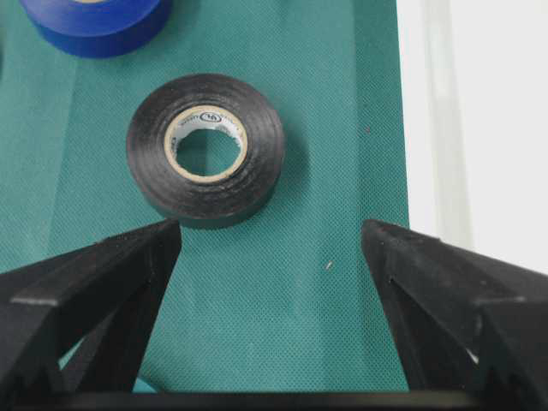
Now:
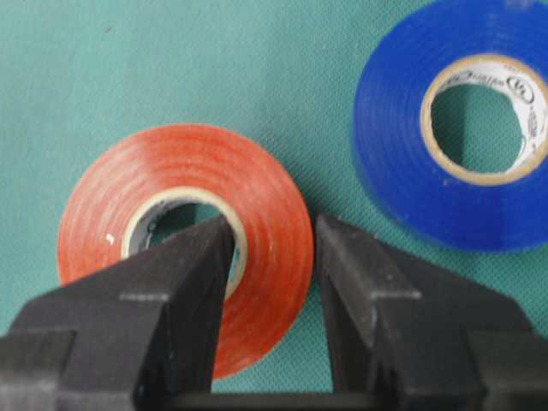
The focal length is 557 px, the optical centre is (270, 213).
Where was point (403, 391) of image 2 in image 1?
on the gripper
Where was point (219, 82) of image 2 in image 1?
out of view
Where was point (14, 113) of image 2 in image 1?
out of view
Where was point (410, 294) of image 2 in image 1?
on the gripper
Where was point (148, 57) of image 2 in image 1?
out of view
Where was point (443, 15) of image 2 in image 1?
out of view
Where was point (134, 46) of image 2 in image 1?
out of view
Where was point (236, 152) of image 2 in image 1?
out of view
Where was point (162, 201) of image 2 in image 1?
out of view
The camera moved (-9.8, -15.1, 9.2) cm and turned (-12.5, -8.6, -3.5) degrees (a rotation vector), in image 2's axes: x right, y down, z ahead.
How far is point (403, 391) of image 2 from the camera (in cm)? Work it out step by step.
Same point in image 1: it moves with the camera, so can't triangulate
Depth ≈ 7.7 cm
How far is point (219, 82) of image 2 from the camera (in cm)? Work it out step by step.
Same point in image 1: out of view, so can't triangulate
Depth ≈ 18.1 cm
